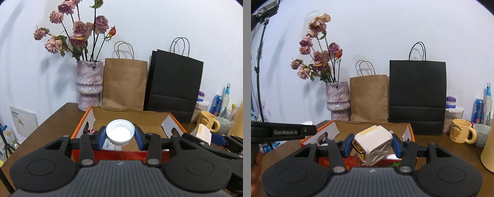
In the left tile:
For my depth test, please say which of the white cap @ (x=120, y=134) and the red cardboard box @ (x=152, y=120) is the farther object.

the red cardboard box

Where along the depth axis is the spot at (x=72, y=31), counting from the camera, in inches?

about 19.5 in

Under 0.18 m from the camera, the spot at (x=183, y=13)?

no

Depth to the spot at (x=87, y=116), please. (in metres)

about 0.370 m

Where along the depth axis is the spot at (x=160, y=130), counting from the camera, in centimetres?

about 44.3 cm

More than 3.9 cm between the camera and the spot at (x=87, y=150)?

yes

